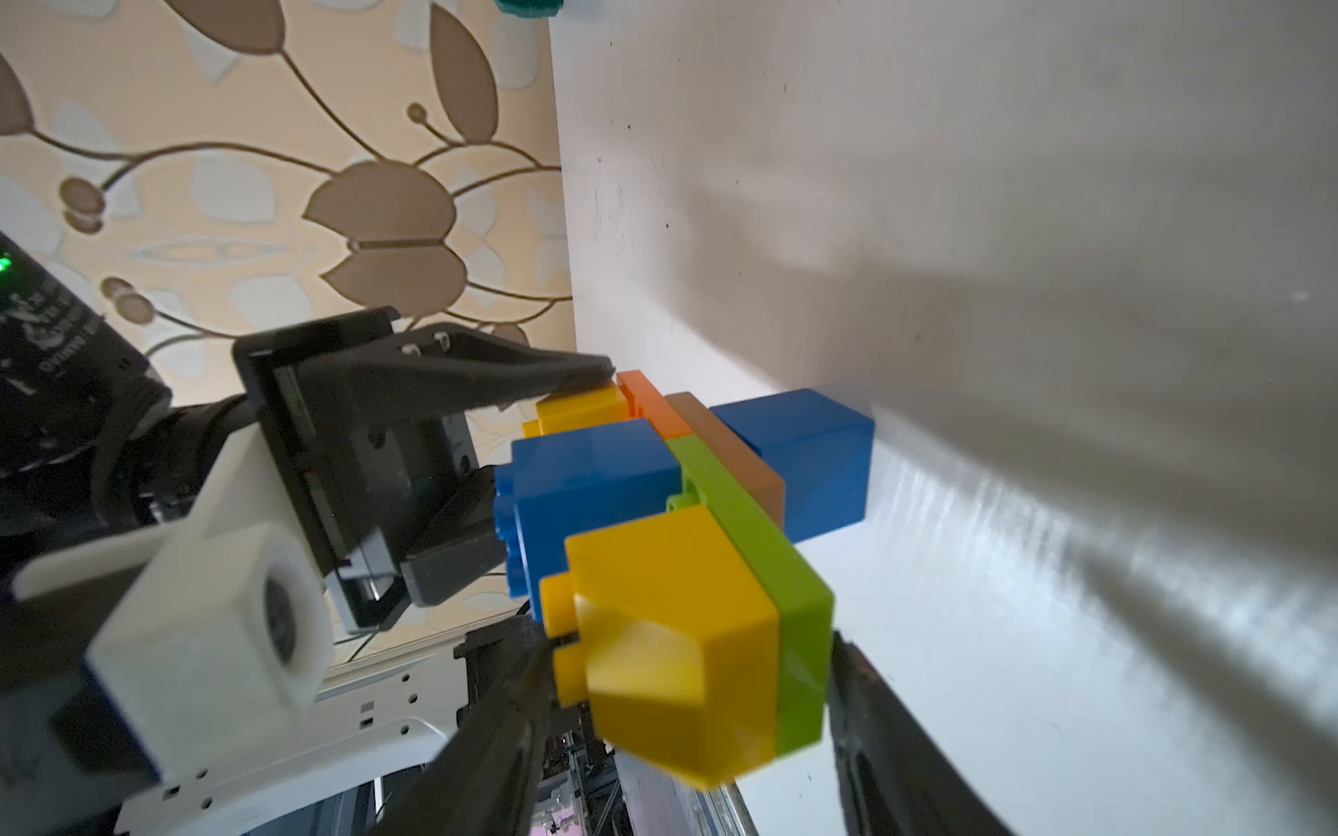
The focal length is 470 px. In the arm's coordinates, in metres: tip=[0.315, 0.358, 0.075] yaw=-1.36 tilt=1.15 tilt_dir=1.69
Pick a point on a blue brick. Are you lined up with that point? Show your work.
Blue brick: at (810, 437)
Spot straight below the gripper: (919, 582)
Offset right in the image ~ -0.027 m
Offset up in the image ~ 0.029 m
Image right, in the arm's axes = (cos(yaw), sin(yaw)) = (cos(-1.36), sin(-1.36)) = (0.209, -0.978)
Image up, in the arm's axes = (-sin(yaw), cos(yaw)) = (0.978, 0.209)
Move = offset right * image right + offset up * image up = -0.027 * (0.209, -0.978) + 0.029 * (0.978, 0.209) = (0.023, 0.032) m
New position = tip + move = (0.315, 0.358) + (0.023, 0.032) = (0.338, 0.390) m
Distance to move = sqrt(0.023**2 + 0.032**2) = 0.039 m
Lined up (within 0.02 m)? 0.039 >= 0.02, so no
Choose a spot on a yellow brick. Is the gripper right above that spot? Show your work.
Yellow brick: at (676, 611)
Spot straight below the gripper: (919, 582)
Offset right in the image ~ 0.009 m, after correcting for the viewing angle (in raw pixels, the point is left of the landing spot)
Offset up in the image ~ 0.026 m, after correcting for the viewing angle (in raw pixels, the point is below the landing spot)
Image right, in the arm's axes = (cos(yaw), sin(yaw)) = (cos(-1.36), sin(-1.36)) = (0.209, -0.978)
Image up, in the arm's axes = (-sin(yaw), cos(yaw)) = (0.978, 0.209)
Move = offset right * image right + offset up * image up = 0.009 * (0.209, -0.978) + 0.026 * (0.978, 0.209) = (0.027, -0.003) m
New position = tip + move = (0.315, 0.358) + (0.027, -0.003) = (0.342, 0.355) m
Distance to move = sqrt(0.027**2 + (-0.003)**2) = 0.027 m
Lined up (within 0.02 m)? 0.027 >= 0.02, so no
